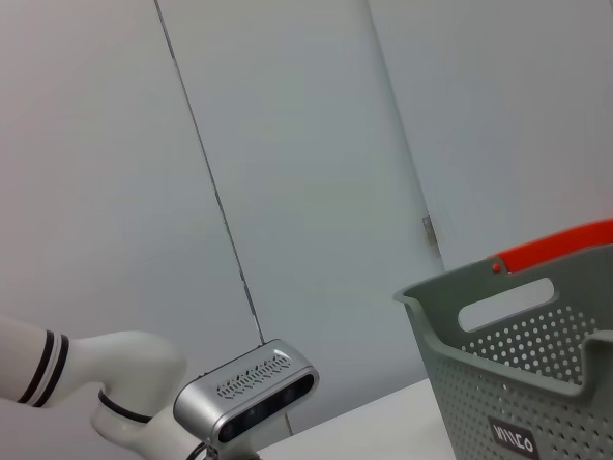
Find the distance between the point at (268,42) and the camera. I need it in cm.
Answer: 93.5 cm
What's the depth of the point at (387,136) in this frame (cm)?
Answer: 96.3 cm
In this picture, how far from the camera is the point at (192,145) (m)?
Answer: 0.914 m
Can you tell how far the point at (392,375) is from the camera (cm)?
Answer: 96.2 cm
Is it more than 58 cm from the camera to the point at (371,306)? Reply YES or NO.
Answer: YES
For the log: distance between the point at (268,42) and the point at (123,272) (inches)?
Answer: 15.6 in
